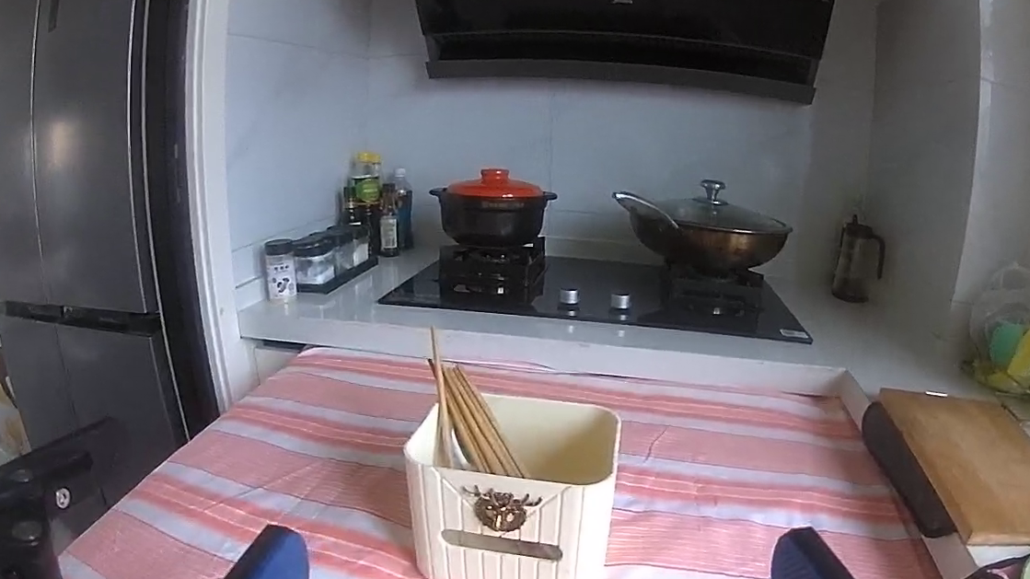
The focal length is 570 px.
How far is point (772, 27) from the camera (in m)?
0.944
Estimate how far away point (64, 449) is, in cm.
10.9
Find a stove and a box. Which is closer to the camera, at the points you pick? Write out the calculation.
Stove: at (529, 283), depth ≈ 108.1 cm
Box: at (514, 537), depth ≈ 41.5 cm
Depths: 41.5 < 108.1
Answer: box
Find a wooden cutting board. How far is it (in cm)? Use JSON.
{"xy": [989, 474], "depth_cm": 46.1}
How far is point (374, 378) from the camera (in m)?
0.808
